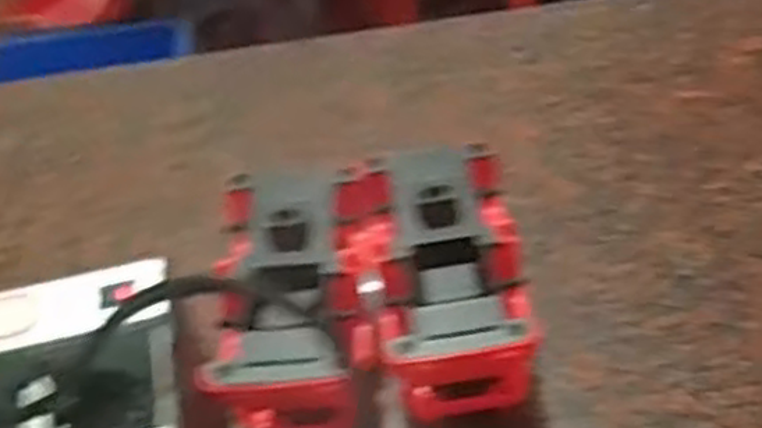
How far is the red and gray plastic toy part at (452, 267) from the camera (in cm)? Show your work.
Edges: (427, 148), (471, 413)
Real size ≈ 15.4 cm
Size in pixels = sqrt((471 - 427)^2 + (413 - 148)^2) = 269 px
Focal length ≈ 970 px
Distance from the camera = focal length * real size / size in pixels = 970 * 15.4 / 269 = 55.5 cm
